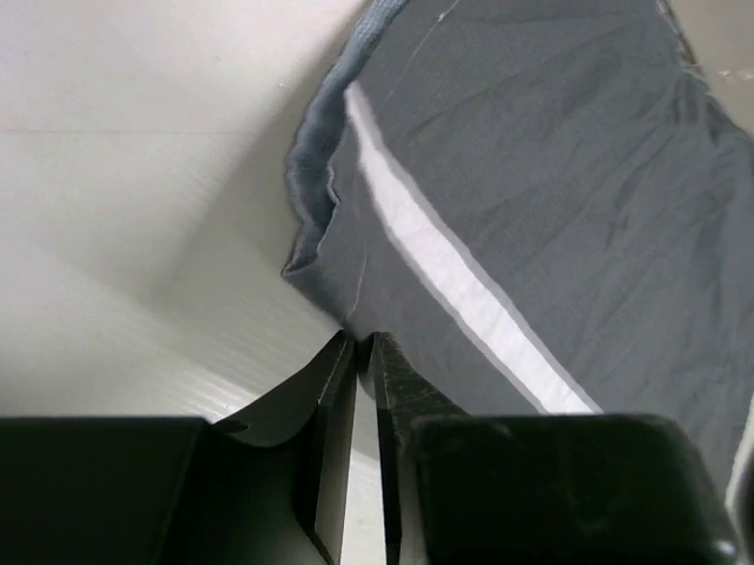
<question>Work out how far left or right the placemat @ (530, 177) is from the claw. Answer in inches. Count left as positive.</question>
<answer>-4.0</answer>
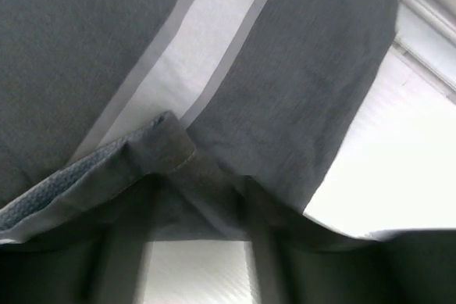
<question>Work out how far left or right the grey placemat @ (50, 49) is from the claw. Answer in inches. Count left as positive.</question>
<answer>+2.9</answer>
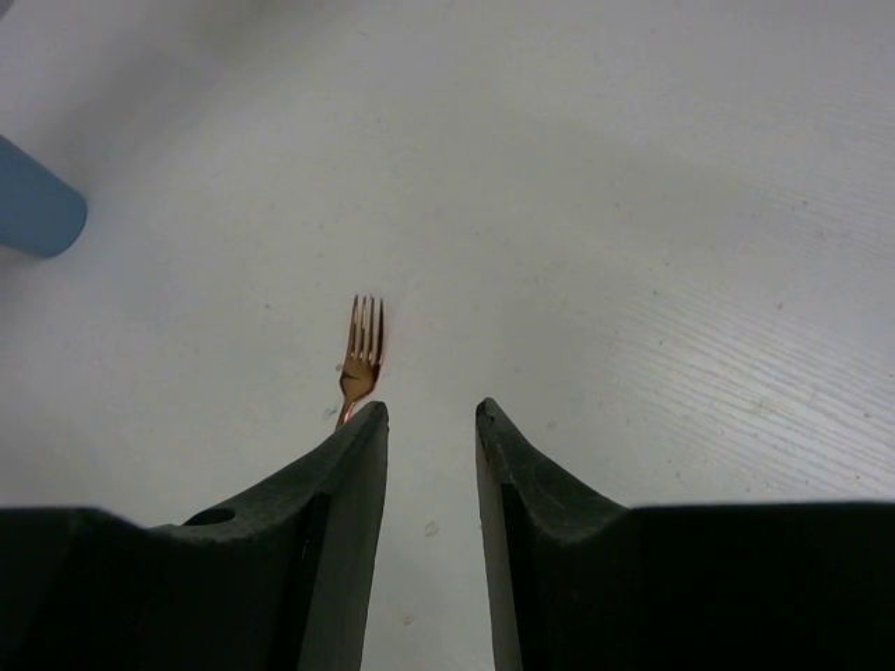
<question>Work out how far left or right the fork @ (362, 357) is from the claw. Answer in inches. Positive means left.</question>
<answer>+1.8</answer>
